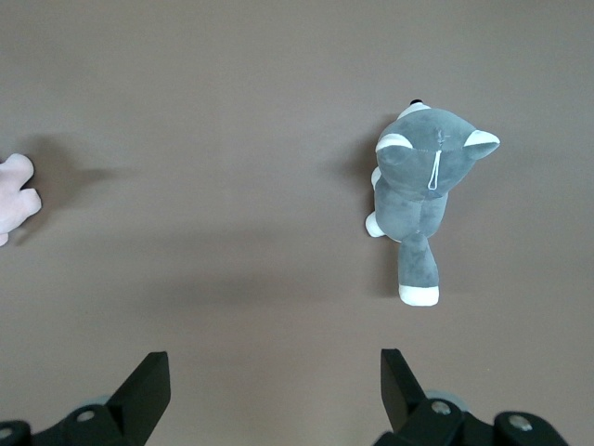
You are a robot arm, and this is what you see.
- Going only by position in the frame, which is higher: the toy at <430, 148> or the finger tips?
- the toy at <430, 148>
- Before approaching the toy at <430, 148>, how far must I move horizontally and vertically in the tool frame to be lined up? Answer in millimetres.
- 161 millimetres right; 117 millimetres up
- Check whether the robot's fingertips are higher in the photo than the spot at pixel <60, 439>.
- yes
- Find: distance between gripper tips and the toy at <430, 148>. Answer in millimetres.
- approximately 324 millimetres
